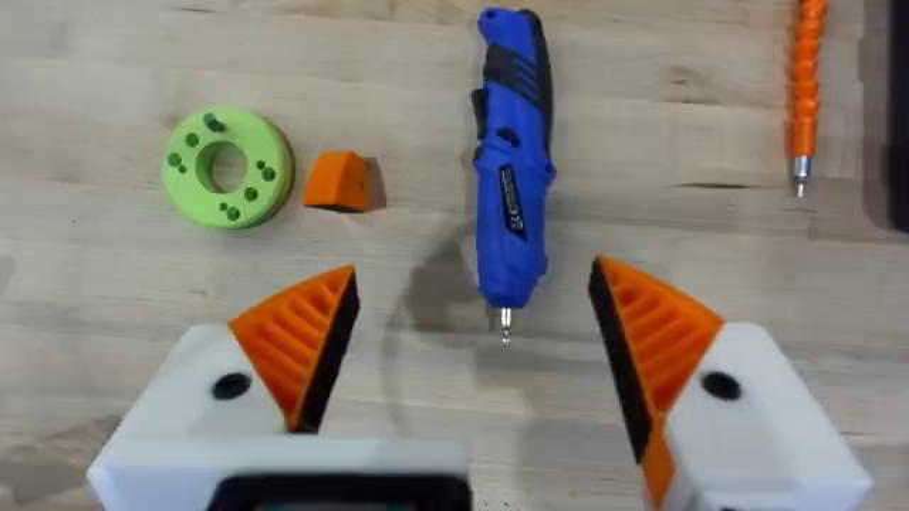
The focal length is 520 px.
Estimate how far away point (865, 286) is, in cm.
37.6
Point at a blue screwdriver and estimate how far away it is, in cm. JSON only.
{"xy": [513, 100], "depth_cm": 34.5}
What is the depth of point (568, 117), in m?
0.382
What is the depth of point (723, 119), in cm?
37.8
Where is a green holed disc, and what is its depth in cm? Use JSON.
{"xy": [216, 127], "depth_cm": 36.4}
